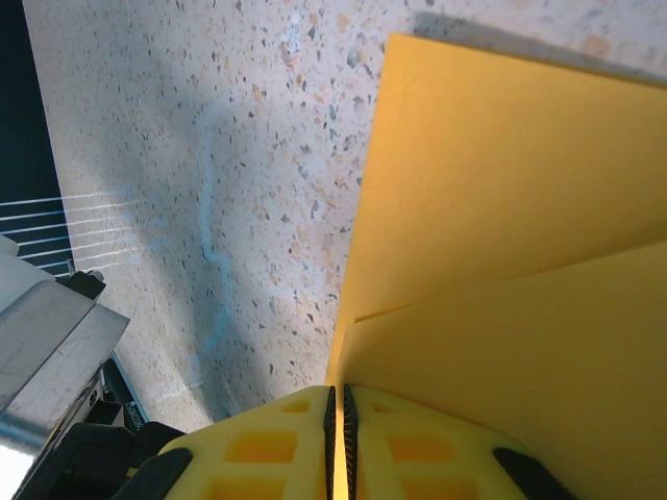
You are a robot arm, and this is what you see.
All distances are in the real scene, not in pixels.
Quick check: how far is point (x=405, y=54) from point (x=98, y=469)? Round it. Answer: Straight line: 0.14 meters.
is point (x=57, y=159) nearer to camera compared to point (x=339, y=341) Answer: no
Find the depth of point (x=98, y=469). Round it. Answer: The camera is 0.13 meters from point (x=98, y=469).
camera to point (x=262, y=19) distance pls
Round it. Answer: The camera is 0.10 meters from point (x=262, y=19).
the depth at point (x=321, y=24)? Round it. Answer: About 0.08 meters from the camera.
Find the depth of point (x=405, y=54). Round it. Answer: Looks like 0.06 meters.
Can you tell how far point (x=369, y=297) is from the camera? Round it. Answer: Looks like 0.08 meters.
